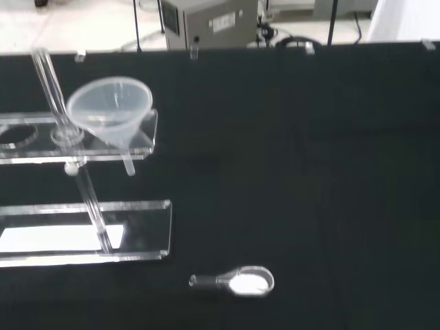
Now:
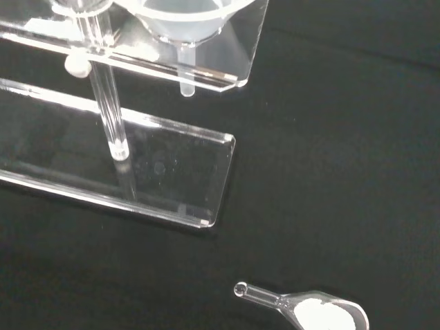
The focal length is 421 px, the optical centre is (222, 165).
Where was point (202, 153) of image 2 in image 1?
[152, 215]
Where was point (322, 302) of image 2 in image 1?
[244, 275]
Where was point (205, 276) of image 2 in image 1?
[170, 282]
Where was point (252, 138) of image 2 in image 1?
[182, 199]
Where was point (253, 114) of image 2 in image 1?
[180, 186]
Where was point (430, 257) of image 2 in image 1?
[305, 235]
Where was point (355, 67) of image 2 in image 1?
[236, 144]
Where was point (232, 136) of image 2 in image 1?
[169, 201]
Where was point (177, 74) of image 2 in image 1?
[120, 155]
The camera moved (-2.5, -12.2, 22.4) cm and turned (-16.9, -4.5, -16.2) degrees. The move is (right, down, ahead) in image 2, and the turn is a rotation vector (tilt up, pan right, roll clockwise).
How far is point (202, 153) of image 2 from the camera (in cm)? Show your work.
Match in image 1: (152, 215)
Lens distortion: small
Without the rotation = (152, 215) rotated by (16.9, 4.5, 16.2) degrees = (191, 74)
Disparity in y = 74 - 153 = -79 px
Pixels from centre = 74 - 165 = -91 px
Depth = (focal length × move down - pixels from centre × move ahead) / disparity = (421 × (-12.2) - (-91) × 22.4) / (-79) = (-5136.2 - (-2038.4)) / (-79) = -3097.8 / (-79) = 39.2 cm
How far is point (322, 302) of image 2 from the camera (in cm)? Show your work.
Match in image 1: (244, 275)
Lens distortion: small
Without the rotation = (244, 275) rotated by (16.9, 4.5, 16.2) degrees = (262, 156)
Disparity in y = 156 - 302 = -146 px
Pixels from centre = 156 - 165 = -9 px
Depth = (focal length × move down - pixels from centre × move ahead) / disparity = (421 × (-12.2) - (-9) × 22.4) / (-146) = (-5136.2 - (-201.6)) / (-146) = -4934.6 / (-146) = 33.8 cm
